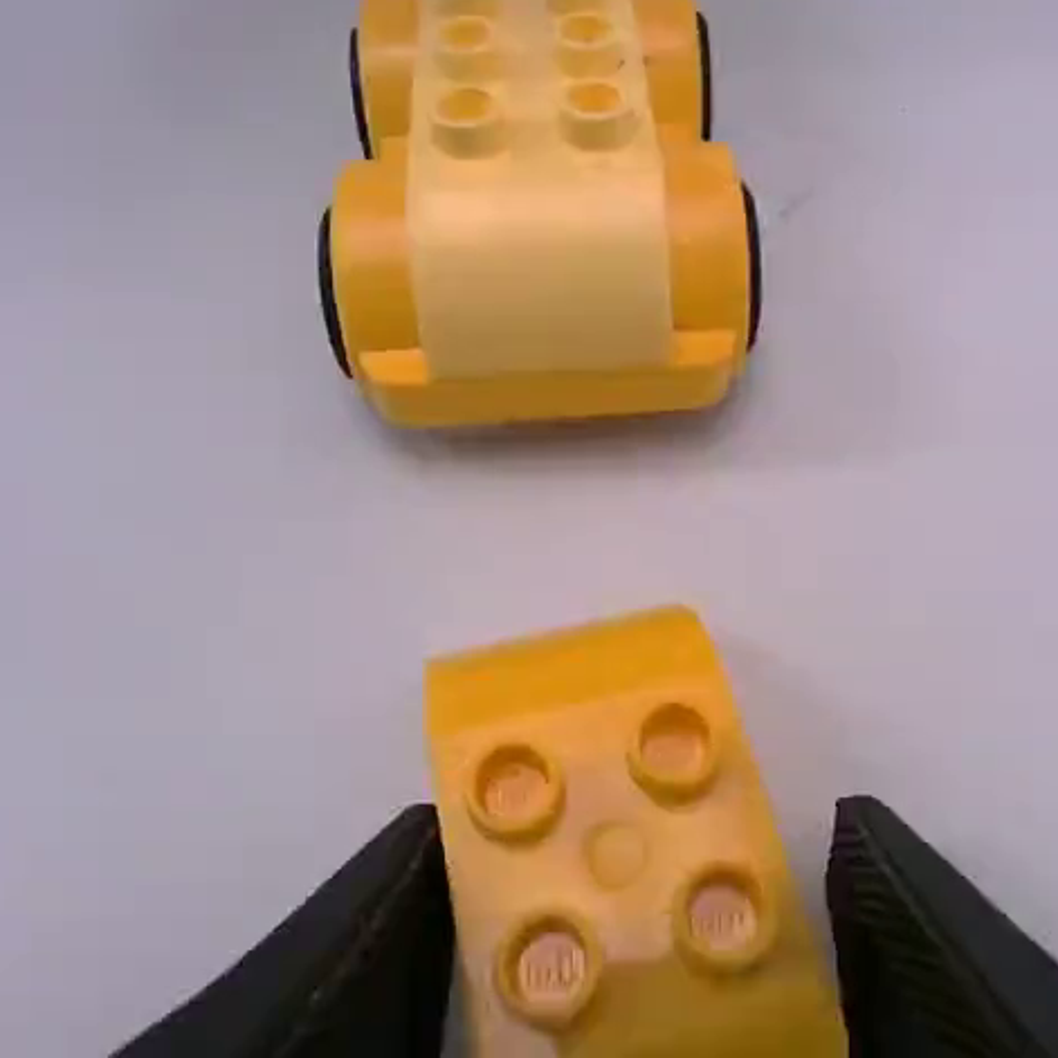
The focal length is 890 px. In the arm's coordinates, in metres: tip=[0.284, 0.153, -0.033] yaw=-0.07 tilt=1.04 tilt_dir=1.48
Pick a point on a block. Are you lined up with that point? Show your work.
Block: at (618, 859)
Going straight down, the gripper lands at: (647, 852)
Offset right in the image ≈ -0.003 m
Offset up in the image ≈ -0.002 m
Image right, in the arm's axes = (cos(yaw), sin(yaw)) = (cos(-0.07), sin(-0.07)) = (0.998, -0.070)
Image up, in the arm's axes = (-sin(yaw), cos(yaw)) = (0.070, 0.998)
Move = offset right · image right + offset up · image up = -0.003 · (0.998, -0.070) + (-0.002) · (0.070, 0.998) = (-0.003, -0.002) m
Target = tip + move = (0.284, 0.153) + (-0.003, -0.002) = (0.281, 0.151) m
Length of the move = √((-0.003)² + (-0.002)²) = 0.004 m
Lined up (within 0.02 m)? 0.004 < 0.02, so yes
